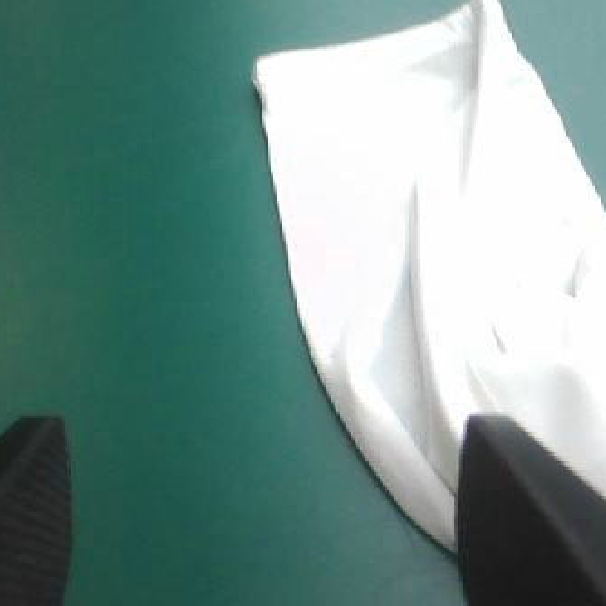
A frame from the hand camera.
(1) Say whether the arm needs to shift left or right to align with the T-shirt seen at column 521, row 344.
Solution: Right!
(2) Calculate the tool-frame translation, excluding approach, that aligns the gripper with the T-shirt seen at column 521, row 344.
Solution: Move 99 millimetres right and 84 millimetres down.
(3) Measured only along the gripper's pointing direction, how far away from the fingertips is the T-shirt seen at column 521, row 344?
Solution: 202 millimetres ahead.
